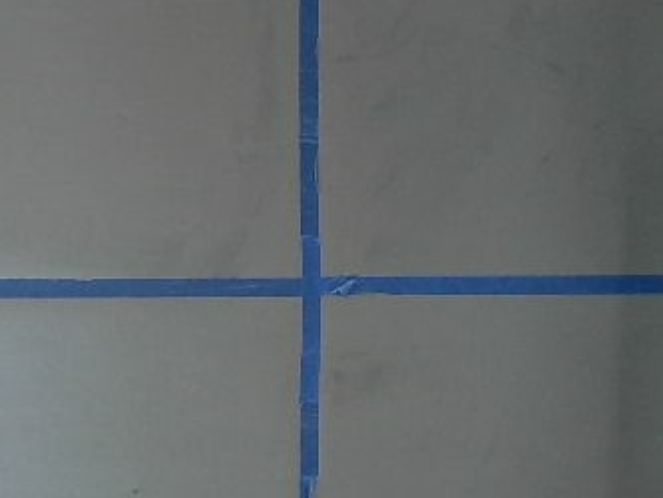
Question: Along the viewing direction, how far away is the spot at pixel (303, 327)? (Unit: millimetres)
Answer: Maybe 491mm.

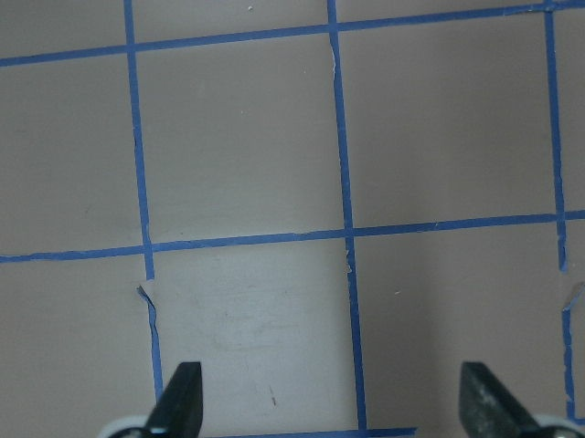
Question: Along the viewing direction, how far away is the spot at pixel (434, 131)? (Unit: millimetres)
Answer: Maybe 485mm.

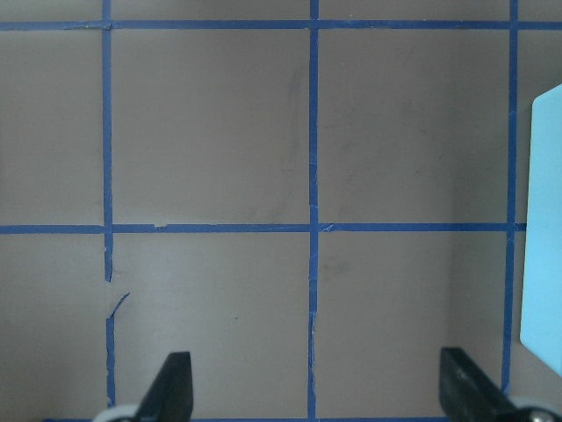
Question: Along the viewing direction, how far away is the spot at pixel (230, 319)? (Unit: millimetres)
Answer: Maybe 492mm.

